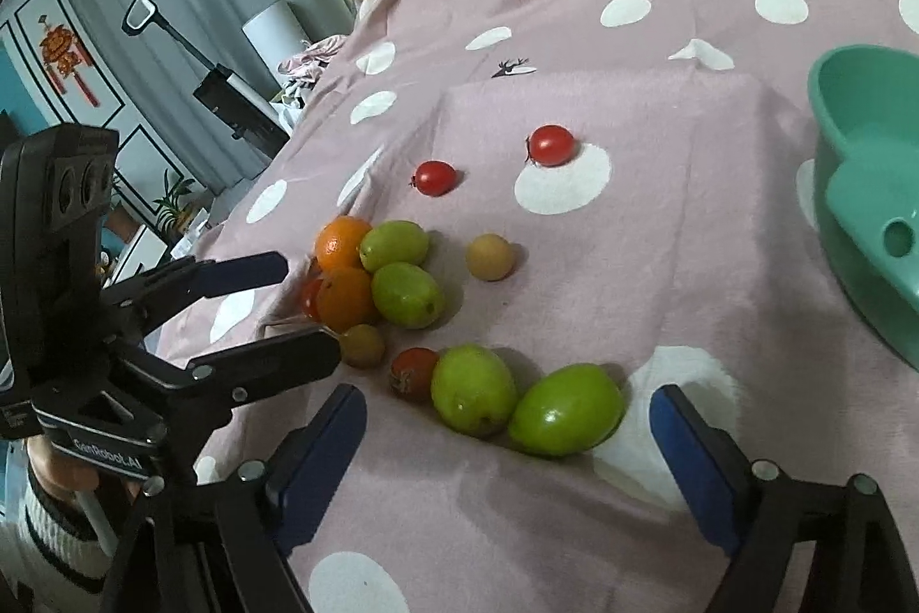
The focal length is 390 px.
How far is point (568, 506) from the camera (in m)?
0.115
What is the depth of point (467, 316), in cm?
21.7
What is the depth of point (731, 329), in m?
0.128
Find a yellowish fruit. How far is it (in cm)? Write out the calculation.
Location: (491, 259)
Endpoints: (466, 257), (515, 257)
Size in pixels = 515 - 466 = 49 px
Physical size ~ 2.8 cm
Depth = focal length * physical size / size in pixels = 390 * 2.8 / 49 = 22.3 cm
